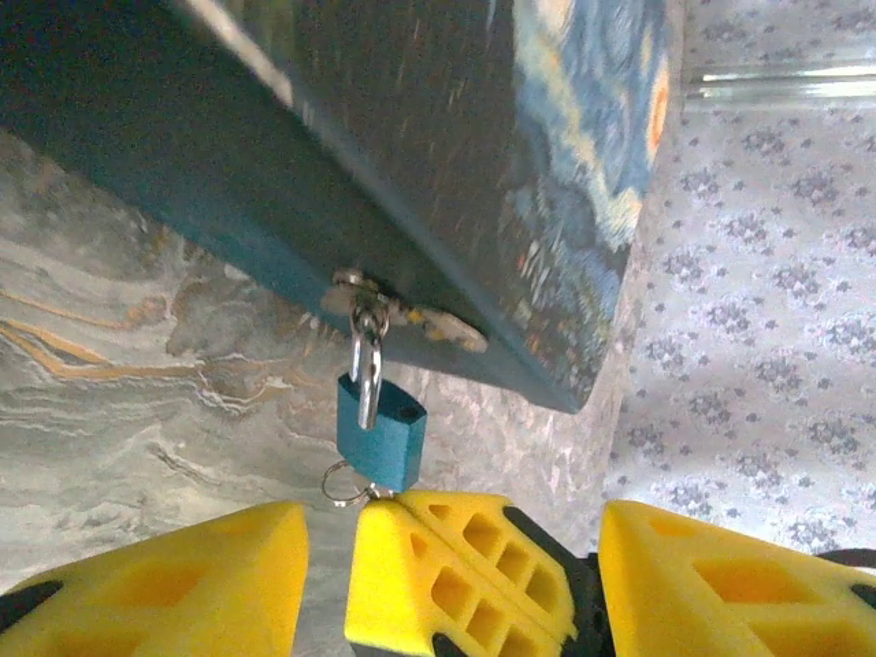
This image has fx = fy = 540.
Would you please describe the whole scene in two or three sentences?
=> A dark box-like object with a swirling, painterly design on one face has a metal clasp with a small blue padlock hanging from it. A key ring is attached at the bottom of the padlock, close to the yellow gripper fingers at the lower edge of the photo. A patterned grey surface lies beneath, and a pale patterned area is visible to the right.
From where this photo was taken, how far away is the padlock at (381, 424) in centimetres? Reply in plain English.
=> Looks like 12.8 centimetres.
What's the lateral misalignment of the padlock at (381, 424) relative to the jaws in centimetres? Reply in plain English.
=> Roughly 1.7 centimetres to the left.
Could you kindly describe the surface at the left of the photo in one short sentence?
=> It is a grey, marble-like surface with brown and orange veins.
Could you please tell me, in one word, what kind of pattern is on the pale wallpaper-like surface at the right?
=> Floral
